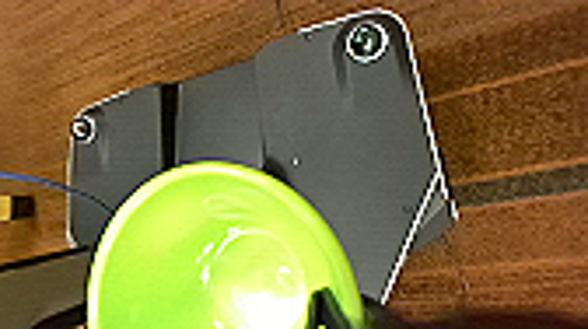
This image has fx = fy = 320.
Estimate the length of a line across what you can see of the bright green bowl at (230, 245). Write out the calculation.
True size ≈ 10.4 cm
Edges: (99, 245), (341, 245)
Apparent size = 341 − 99 = 242 px
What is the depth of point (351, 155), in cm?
42.4
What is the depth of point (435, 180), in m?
0.383
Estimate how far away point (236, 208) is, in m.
0.173
